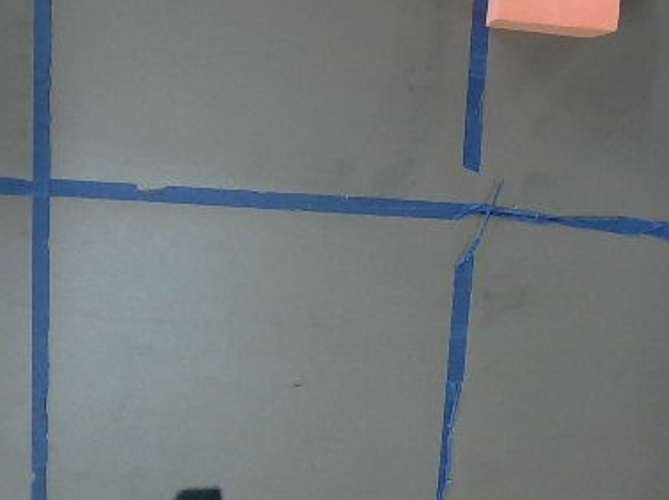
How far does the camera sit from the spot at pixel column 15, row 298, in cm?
Around 49.7 centimeters.
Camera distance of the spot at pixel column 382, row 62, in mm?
Around 454 millimeters.
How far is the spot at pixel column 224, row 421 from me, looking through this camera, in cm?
Looks like 50.0 centimeters.
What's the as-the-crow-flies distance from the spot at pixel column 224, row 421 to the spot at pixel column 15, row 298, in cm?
About 14.0 centimeters, straight-line.
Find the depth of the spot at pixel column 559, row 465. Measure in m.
Roughly 0.487 meters from the viewpoint.
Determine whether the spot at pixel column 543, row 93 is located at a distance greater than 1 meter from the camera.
no
